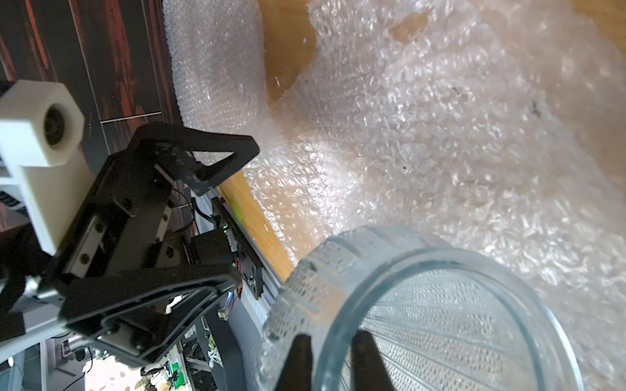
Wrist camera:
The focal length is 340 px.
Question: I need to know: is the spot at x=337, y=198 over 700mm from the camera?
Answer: no

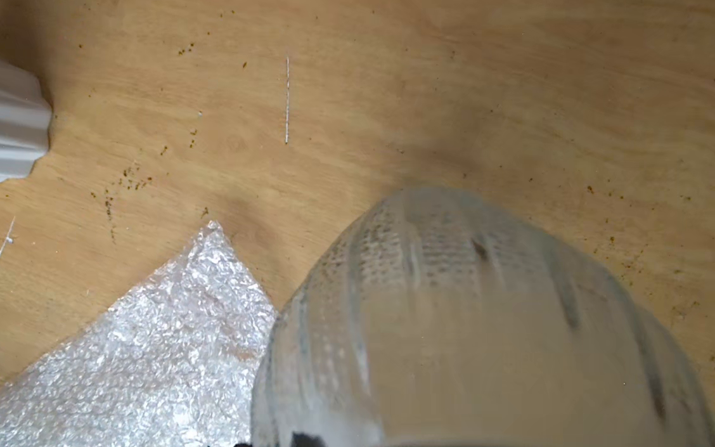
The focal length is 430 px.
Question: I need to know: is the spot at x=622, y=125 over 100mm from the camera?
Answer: yes

